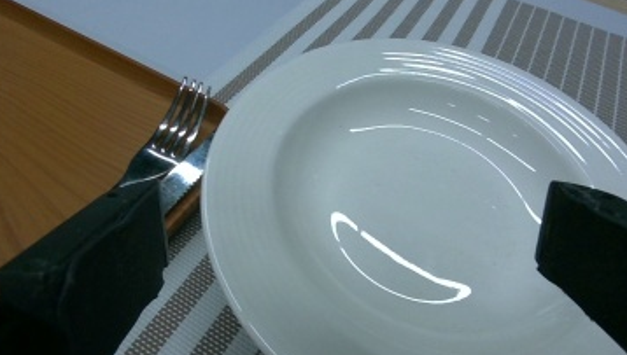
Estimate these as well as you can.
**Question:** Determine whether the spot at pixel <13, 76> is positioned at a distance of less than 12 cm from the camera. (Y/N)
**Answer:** N

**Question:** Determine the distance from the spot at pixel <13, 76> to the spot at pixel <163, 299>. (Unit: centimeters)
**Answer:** Around 18.7 cm.

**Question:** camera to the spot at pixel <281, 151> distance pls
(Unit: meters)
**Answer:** I'd say 0.185 m.

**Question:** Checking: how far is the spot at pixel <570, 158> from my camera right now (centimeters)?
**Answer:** Depth: 19.4 cm.

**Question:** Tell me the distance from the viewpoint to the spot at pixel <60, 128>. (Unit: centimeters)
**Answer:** I'd say 21.5 cm.

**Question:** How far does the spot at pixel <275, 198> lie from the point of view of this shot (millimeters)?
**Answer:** 170 mm, roughly.

